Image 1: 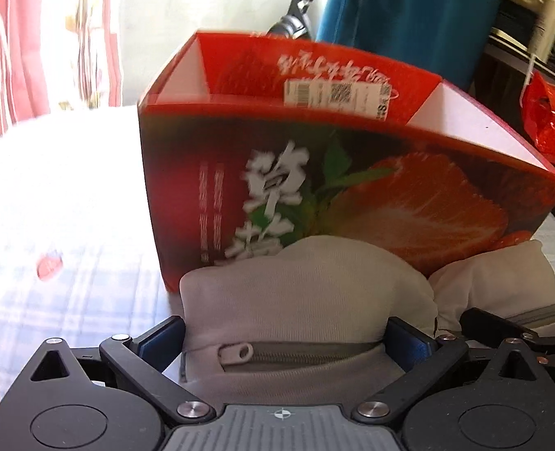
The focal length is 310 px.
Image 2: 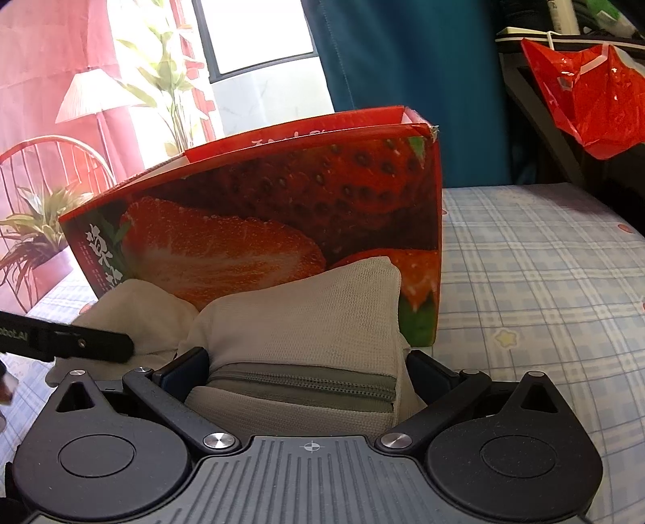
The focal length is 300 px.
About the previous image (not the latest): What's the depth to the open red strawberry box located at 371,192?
About 14.9 centimeters.
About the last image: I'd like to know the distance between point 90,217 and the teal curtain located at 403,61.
About 44.3 centimeters.
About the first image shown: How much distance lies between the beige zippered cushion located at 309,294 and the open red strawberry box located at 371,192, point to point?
They're about 6.0 centimeters apart.
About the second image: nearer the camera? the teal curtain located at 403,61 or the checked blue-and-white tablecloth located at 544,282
The nearer one is the checked blue-and-white tablecloth.
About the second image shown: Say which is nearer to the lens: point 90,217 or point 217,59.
Going with point 90,217.
